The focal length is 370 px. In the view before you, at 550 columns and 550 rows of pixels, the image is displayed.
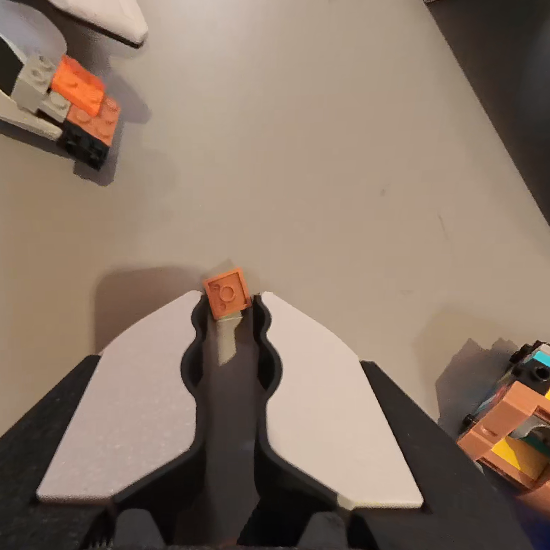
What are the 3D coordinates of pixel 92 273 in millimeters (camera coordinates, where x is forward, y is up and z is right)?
(142, 0, -74)

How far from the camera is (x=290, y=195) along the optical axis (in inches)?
6.53

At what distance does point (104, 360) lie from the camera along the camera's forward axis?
86mm

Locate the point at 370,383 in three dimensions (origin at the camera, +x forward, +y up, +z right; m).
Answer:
(0.090, -0.027, 0.022)

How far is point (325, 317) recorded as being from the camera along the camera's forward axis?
0.153 metres

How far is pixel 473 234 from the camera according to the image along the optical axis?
0.570 feet

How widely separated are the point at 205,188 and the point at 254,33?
81 mm

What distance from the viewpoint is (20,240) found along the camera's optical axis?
0.141 meters

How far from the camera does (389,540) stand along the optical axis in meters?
0.056

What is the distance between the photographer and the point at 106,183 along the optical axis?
0.506ft

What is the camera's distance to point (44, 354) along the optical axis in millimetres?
130

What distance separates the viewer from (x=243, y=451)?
0.132 m

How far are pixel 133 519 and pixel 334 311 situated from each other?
0.373ft

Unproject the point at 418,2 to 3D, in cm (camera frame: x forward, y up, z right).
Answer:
(20.5, 12.8, 6.6)
